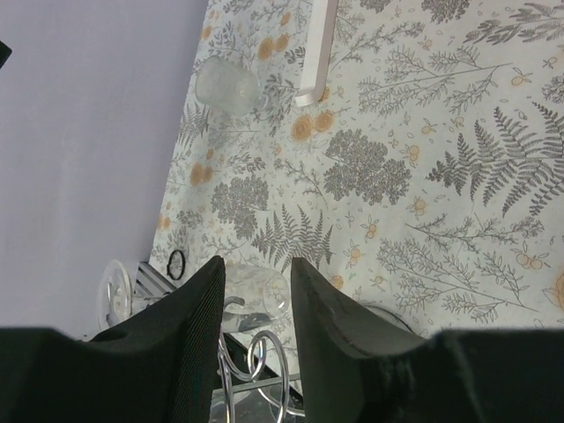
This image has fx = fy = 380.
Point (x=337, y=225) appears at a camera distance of 481 millimeters.
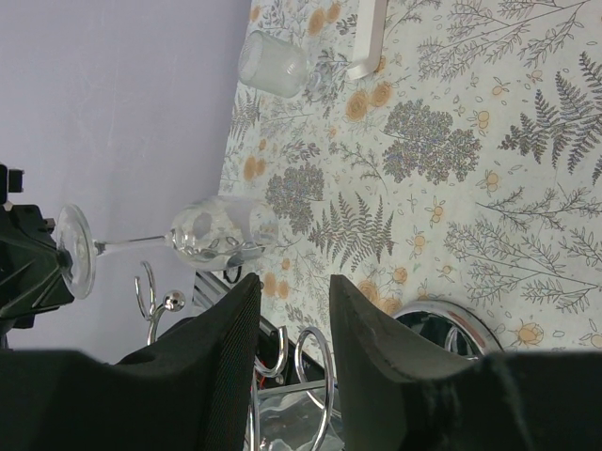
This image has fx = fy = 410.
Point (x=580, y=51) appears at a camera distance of 313 millimeters.
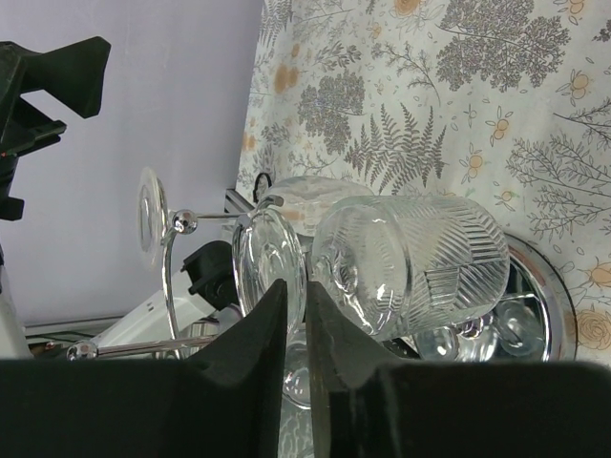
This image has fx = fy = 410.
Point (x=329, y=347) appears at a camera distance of 83 millimeters.
